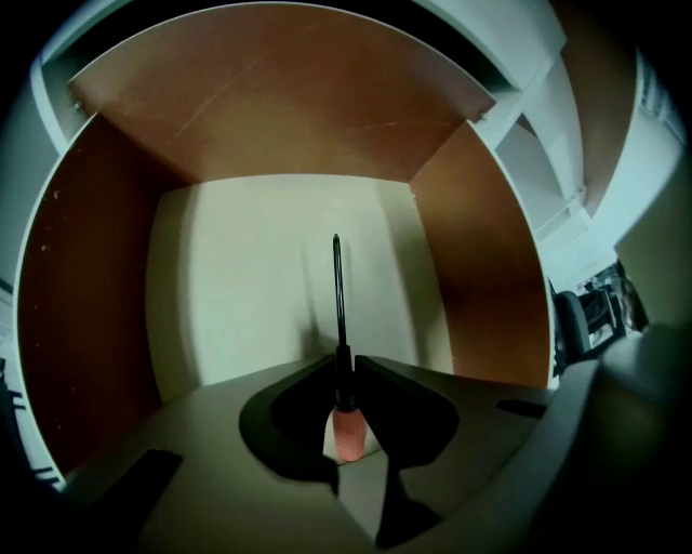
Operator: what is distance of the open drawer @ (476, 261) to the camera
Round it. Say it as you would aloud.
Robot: Thirteen centimetres
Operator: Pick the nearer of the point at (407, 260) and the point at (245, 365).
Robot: The point at (245, 365)
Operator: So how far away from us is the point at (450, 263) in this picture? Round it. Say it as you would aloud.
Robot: Fifteen centimetres
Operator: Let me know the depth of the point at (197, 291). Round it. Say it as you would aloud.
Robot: Ten centimetres
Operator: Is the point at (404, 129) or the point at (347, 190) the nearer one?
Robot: The point at (404, 129)
